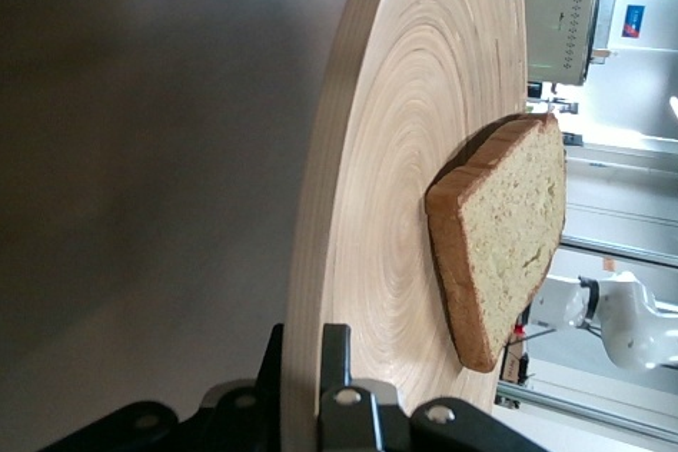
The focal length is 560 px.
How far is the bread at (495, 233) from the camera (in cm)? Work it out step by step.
Actual size ~ 13.2 cm
Edge pixels: (495, 130), (495, 365)
Size in the image = 365 - 130 = 235 px
Distance from the camera = focal length * actual size / size in the image = 560 * 13.2 / 235 = 31.5 cm
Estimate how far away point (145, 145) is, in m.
0.209
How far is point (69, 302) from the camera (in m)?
0.186
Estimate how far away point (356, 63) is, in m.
0.124
